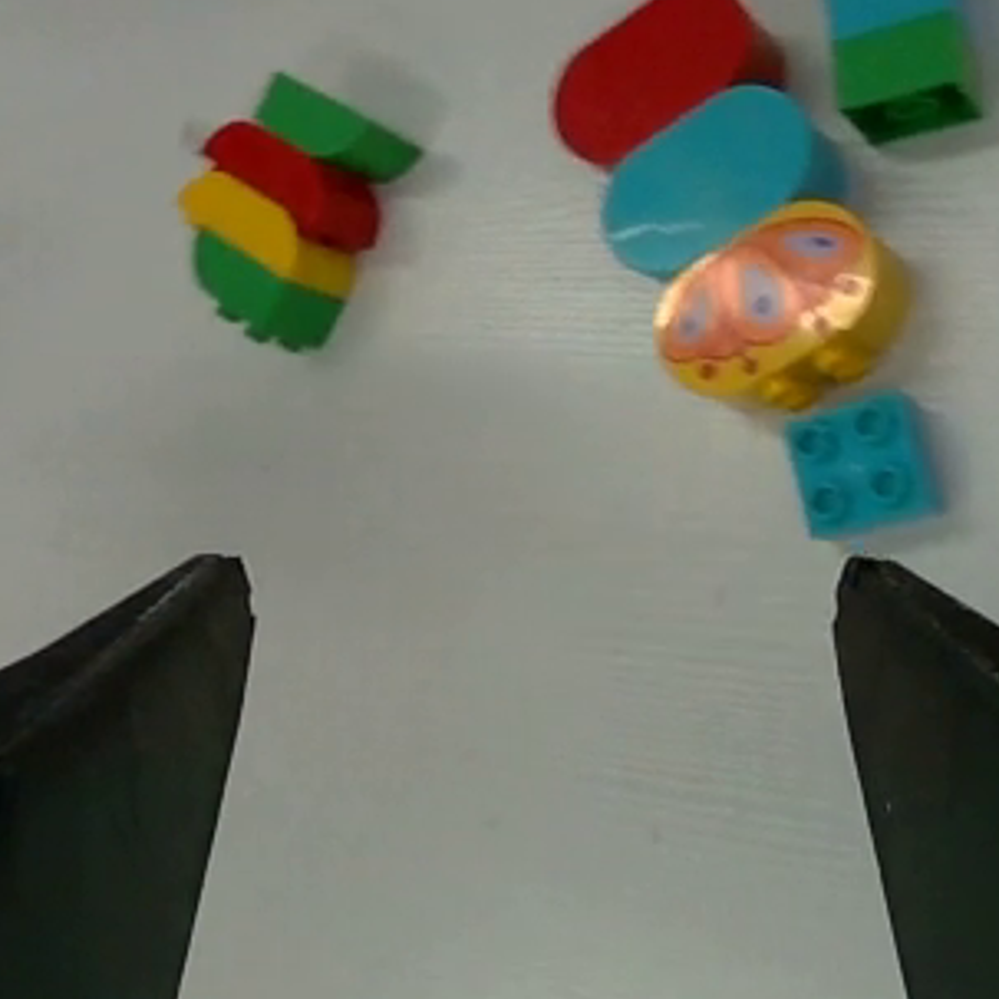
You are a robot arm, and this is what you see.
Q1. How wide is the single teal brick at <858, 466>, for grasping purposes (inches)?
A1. about 1.4in

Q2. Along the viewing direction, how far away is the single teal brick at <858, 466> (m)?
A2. about 0.327m

